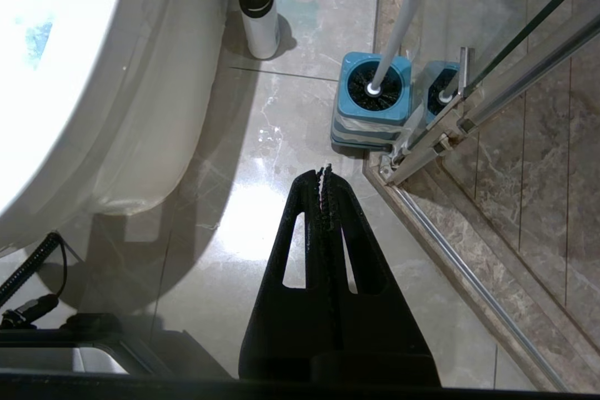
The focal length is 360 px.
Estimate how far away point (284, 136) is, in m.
0.680
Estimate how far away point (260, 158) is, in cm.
67.4
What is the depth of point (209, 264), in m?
0.646
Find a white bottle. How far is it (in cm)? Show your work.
Location: (258, 23)
Edges: (245, 30), (278, 24)
Size in pixels = √((278 − 245)² + (30 − 24)²) = 34 px
Actual size ≈ 6.0 cm
Distance = focal length × actual size / size in pixels = 360 × 6.0 / 34 = 63.5 cm
